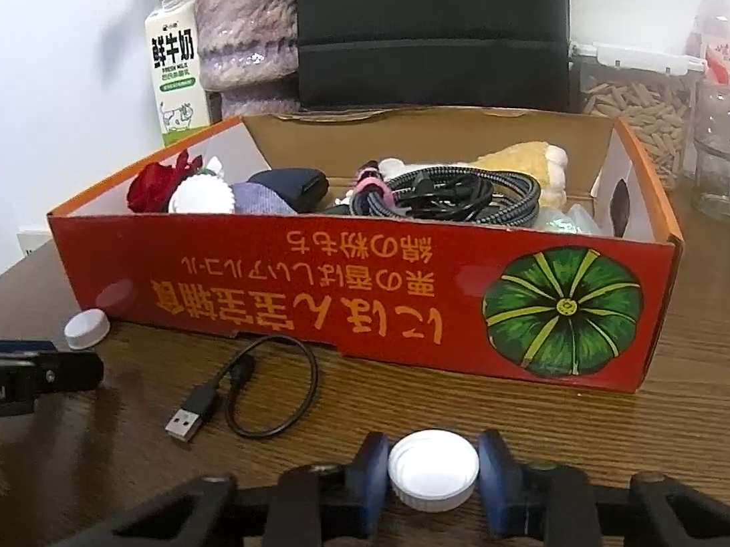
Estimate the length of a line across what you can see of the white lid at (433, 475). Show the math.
Actual span ≈ 2.5 cm
Endpoints: (433, 429), (433, 511)
Apparent span = 511 - 429 = 82 px
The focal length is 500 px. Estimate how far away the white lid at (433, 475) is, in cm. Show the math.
Distance from the camera = focal length · actual span / apparent span = 500 · 2.5 / 82 = 15.2 cm
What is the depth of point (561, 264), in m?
0.166
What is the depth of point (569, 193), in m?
0.369
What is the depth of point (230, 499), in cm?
8.3
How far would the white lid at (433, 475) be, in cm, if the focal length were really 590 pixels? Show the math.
Distance from the camera = focal length · actual span / apparent span = 590 · 2.5 / 82 = 18.0 cm
